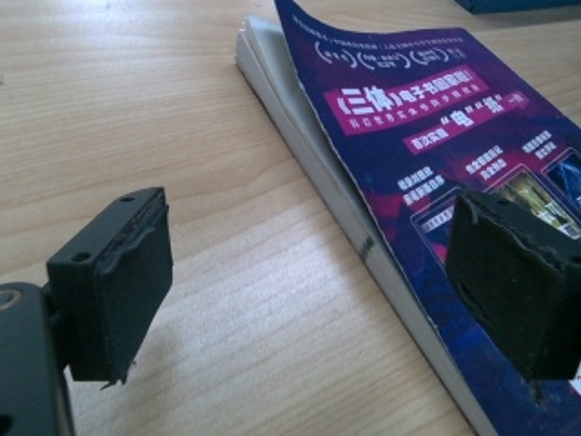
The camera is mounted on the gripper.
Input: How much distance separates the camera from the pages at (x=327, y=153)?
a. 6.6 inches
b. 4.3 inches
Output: a
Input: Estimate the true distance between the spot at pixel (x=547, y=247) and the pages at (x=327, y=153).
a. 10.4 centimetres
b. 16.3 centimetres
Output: a
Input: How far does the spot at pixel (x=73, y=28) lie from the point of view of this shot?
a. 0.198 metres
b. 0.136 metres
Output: a
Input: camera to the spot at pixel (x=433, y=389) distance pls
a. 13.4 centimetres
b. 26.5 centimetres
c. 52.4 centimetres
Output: a
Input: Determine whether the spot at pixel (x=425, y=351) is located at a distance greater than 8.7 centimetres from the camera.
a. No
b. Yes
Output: b
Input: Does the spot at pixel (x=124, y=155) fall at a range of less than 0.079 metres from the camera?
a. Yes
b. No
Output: b
